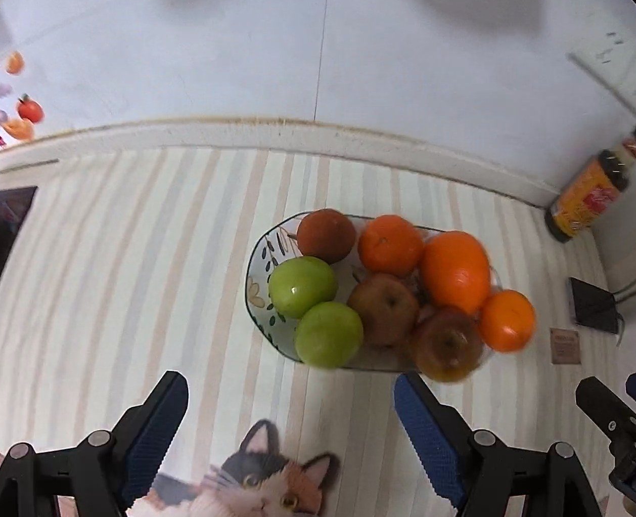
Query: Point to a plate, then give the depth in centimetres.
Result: [258, 295], 28 cm
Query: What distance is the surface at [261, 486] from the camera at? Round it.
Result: 22 cm
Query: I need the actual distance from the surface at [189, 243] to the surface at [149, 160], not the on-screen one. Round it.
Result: 16 cm
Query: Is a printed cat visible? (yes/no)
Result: yes
